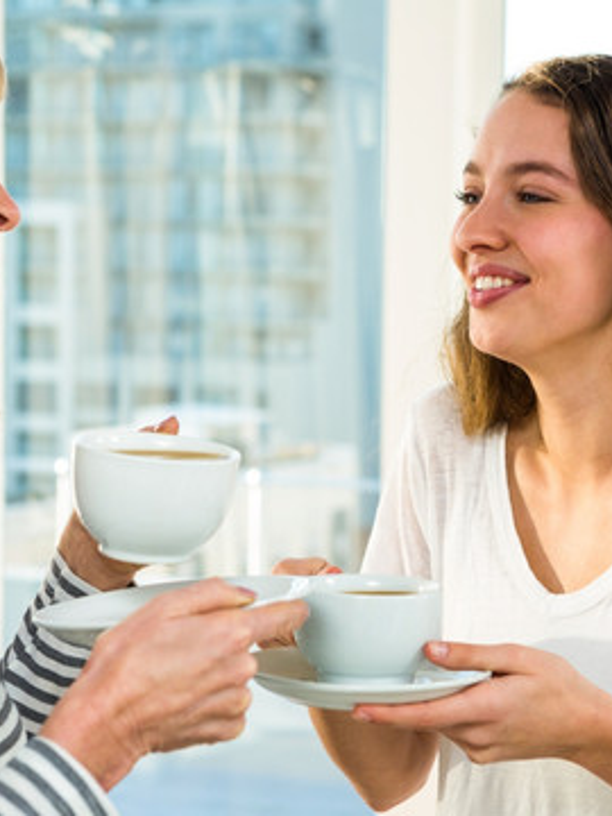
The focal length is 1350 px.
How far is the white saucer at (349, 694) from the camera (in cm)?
110.0
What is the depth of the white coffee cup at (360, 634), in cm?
112.2
